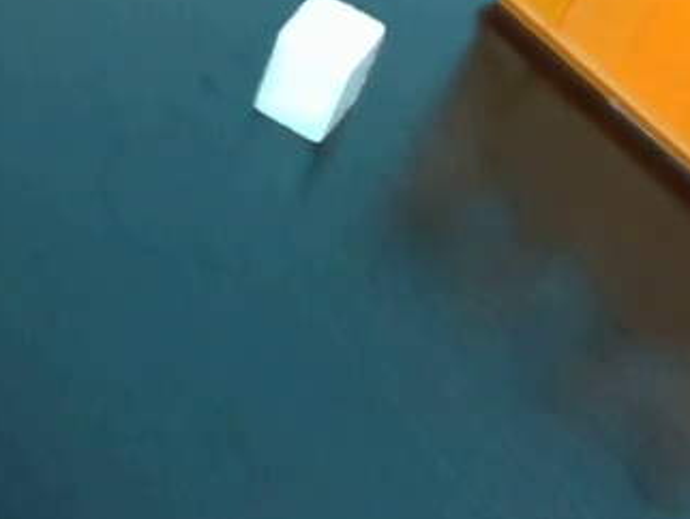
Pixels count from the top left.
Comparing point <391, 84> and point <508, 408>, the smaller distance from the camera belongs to point <508, 408>.
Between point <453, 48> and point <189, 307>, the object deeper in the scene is point <453, 48>.
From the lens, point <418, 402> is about 39.3 cm away.
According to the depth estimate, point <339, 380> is 38.7 cm from the camera.
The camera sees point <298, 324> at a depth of 39.5 cm.
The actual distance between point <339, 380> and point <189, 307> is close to 5.0 cm.
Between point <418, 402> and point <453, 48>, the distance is 17.7 cm.
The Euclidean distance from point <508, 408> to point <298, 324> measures 7.1 cm.
